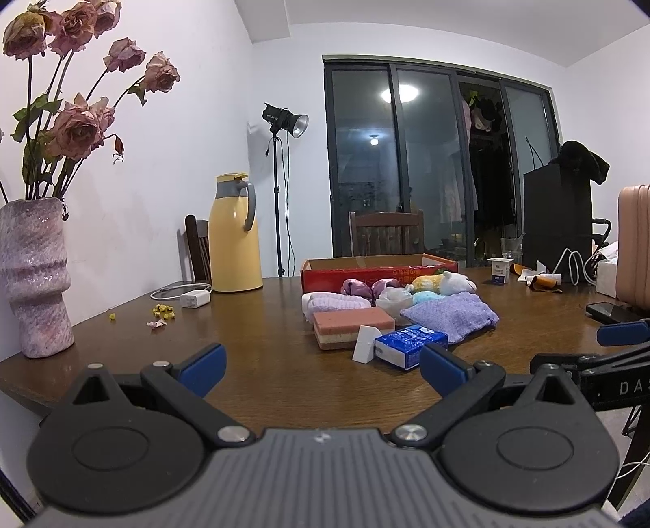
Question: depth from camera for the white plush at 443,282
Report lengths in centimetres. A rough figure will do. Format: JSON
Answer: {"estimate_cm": 49}

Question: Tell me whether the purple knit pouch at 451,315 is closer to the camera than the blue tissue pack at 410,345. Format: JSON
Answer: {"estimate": false}

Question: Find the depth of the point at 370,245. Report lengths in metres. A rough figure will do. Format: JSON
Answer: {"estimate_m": 1.66}

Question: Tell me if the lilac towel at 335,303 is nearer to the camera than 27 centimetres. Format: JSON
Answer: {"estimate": false}

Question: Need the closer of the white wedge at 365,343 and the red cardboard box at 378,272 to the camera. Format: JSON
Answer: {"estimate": "white wedge"}

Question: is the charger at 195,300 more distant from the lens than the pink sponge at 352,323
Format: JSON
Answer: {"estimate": true}

